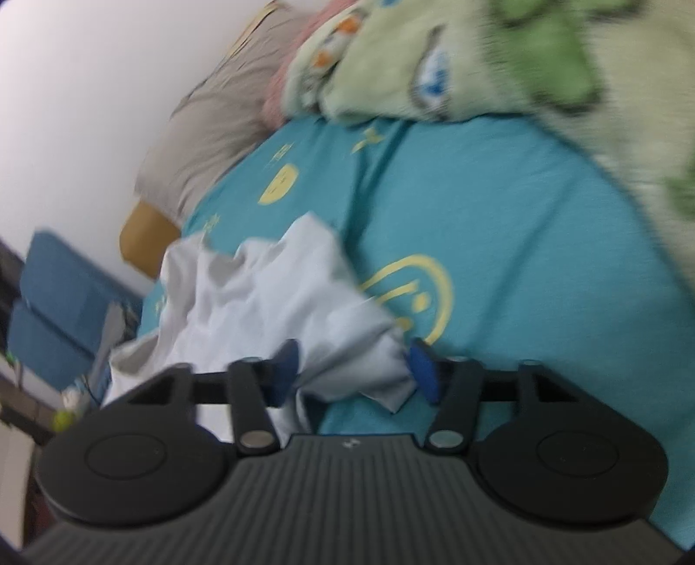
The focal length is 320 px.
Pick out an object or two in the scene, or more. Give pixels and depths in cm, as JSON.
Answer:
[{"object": "T-shirt", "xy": [278, 296], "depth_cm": 21.2}]

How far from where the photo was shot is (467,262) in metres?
0.166

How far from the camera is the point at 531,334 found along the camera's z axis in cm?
12.0

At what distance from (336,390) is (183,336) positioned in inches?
9.39

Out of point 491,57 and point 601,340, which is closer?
point 601,340

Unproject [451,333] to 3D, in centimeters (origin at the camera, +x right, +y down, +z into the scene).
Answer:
(4.8, 3.1, 15.1)

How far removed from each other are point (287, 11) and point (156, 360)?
918 mm

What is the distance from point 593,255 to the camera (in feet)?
0.370

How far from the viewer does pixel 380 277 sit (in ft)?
0.691

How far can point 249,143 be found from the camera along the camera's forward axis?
0.685m

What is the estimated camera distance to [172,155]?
687 mm

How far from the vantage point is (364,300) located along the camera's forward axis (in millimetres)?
182

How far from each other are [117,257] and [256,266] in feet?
3.428

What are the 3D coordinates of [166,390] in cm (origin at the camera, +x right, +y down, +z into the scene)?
(-5.3, 3.5, 7.6)

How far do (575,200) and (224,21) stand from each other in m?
1.049

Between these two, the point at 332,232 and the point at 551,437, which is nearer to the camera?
the point at 551,437

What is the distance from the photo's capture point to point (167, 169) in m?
0.692
